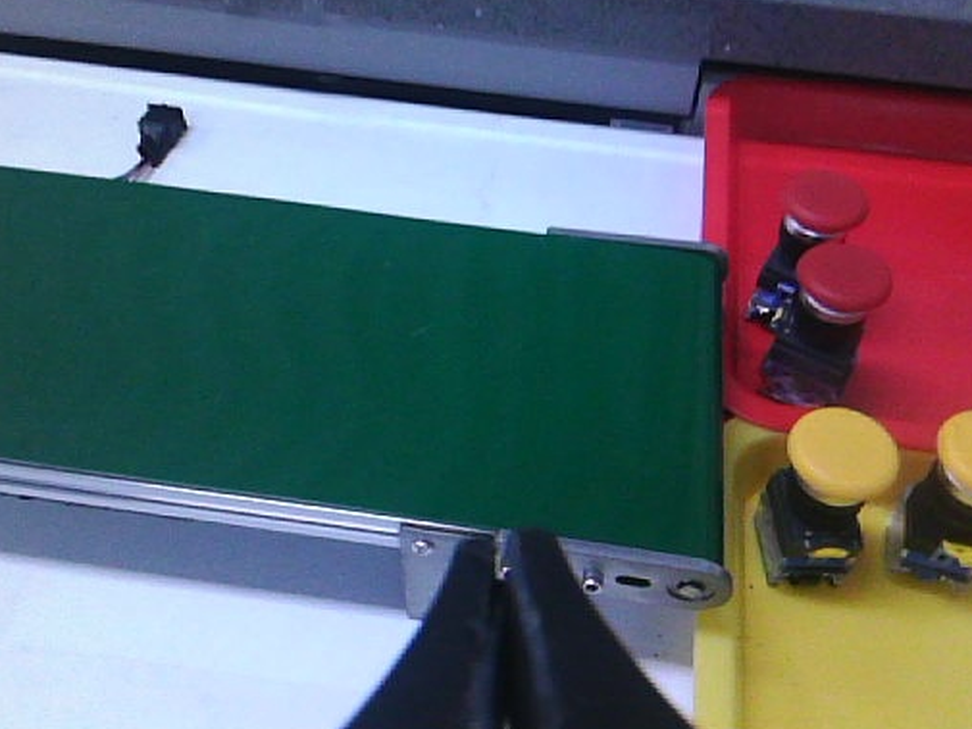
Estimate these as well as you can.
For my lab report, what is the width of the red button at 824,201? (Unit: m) ~0.036 m.
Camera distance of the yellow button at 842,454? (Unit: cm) ~33.9 cm.
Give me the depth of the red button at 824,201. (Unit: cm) ~42.5 cm.
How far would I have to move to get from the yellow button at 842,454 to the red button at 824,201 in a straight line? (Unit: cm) ~13.7 cm.
